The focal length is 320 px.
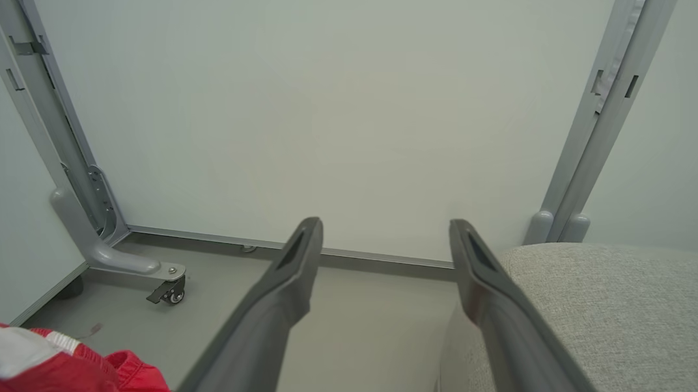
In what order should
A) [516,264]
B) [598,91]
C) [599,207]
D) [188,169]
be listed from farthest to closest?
[188,169] > [599,207] > [598,91] > [516,264]

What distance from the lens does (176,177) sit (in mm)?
716

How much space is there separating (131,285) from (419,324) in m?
0.655

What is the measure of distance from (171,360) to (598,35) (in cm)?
89.9

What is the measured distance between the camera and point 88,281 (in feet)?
2.491

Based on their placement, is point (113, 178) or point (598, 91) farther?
point (113, 178)

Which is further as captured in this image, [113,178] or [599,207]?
[113,178]

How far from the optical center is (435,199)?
631 millimetres

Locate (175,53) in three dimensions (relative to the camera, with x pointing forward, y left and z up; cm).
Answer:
(57.7, 30.2, 25.0)

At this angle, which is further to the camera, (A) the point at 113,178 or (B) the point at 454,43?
(A) the point at 113,178

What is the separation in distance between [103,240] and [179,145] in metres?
0.319

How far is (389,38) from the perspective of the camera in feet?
1.648

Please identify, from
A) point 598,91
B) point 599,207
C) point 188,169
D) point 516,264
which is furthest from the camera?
point 188,169

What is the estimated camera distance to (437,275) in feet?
2.530

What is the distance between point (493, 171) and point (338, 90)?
0.321 metres

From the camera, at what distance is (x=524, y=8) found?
446mm

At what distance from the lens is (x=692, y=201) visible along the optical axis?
1.734ft

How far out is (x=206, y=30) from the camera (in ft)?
1.792

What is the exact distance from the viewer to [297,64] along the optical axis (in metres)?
0.549

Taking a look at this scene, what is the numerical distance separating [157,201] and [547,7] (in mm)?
848

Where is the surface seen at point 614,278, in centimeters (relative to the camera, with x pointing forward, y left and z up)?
(28.7, -26.1, -8.1)

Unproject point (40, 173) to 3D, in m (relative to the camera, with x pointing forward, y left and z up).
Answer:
(0.593, 0.555, 0.041)

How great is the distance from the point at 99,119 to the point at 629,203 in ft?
3.496
